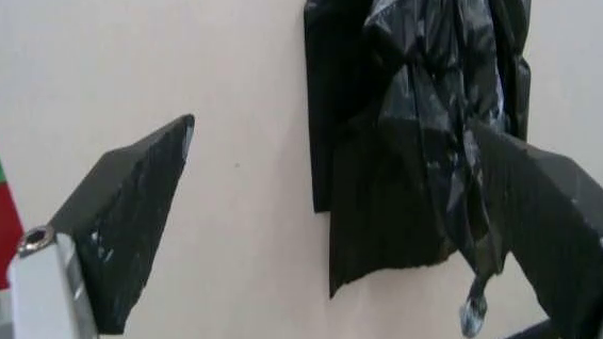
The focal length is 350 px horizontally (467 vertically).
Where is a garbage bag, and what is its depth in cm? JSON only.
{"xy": [416, 16], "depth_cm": 37.7}
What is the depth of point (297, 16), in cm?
46.4
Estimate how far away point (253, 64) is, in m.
0.461
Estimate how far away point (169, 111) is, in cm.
44.4
